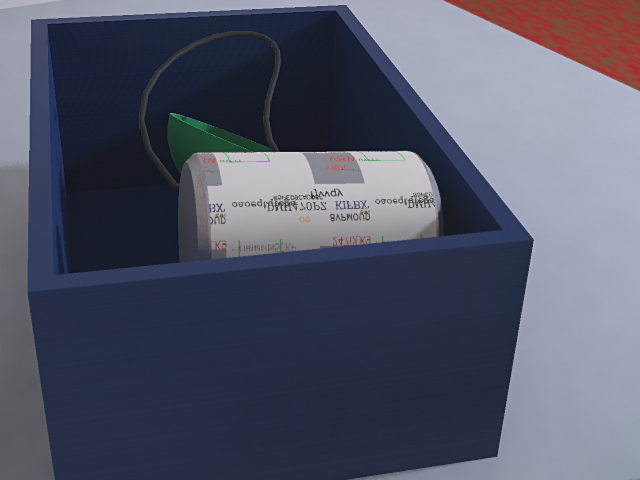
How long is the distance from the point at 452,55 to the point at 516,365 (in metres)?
0.453

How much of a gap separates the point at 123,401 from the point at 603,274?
329 millimetres

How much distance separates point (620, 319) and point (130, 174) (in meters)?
0.328

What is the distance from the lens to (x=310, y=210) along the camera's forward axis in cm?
42.6

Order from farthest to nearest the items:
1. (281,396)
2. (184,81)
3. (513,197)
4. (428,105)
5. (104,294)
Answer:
(428,105), (513,197), (184,81), (281,396), (104,294)

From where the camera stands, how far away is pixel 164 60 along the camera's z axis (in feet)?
2.086

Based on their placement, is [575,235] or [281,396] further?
[575,235]

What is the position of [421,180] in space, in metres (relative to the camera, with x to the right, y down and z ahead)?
(0.045, -0.027, 0.445)

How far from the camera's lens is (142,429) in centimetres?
41.1

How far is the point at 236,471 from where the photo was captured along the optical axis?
43.6 centimetres

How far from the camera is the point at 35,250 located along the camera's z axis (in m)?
0.389

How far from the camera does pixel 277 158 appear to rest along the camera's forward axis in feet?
1.450

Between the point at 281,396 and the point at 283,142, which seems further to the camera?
the point at 283,142

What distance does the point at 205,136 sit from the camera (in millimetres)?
524

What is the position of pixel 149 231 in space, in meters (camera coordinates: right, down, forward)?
(-0.107, -0.005, 0.628)

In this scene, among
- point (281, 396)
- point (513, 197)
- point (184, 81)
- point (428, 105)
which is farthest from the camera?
point (428, 105)

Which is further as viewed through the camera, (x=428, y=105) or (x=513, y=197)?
(x=428, y=105)

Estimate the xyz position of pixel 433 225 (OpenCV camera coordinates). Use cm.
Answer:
(5.0, -0.6, 43.9)

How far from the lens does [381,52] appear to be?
583mm

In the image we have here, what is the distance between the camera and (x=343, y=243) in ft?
1.408

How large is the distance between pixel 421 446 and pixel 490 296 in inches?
3.28

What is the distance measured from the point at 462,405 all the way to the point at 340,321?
8.0 centimetres

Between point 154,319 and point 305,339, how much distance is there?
0.206ft
